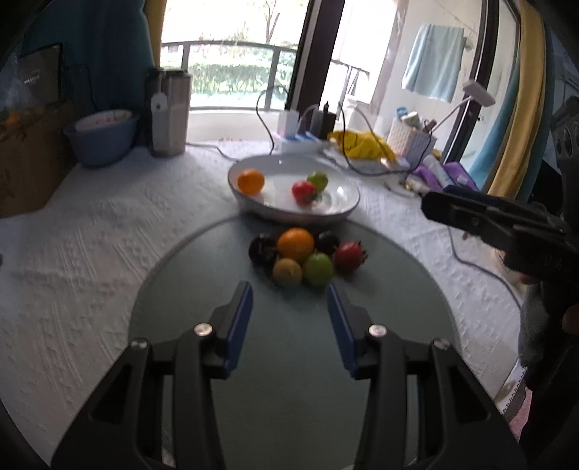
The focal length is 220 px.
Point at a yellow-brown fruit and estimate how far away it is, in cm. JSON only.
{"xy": [287, 272], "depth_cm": 17.9}
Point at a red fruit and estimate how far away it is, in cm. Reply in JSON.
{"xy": [348, 256], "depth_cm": 20.3}
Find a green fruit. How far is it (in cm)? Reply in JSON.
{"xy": [318, 180], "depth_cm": 29.7}
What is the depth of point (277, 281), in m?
0.187
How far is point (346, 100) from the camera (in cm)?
185.6
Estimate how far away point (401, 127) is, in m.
0.441
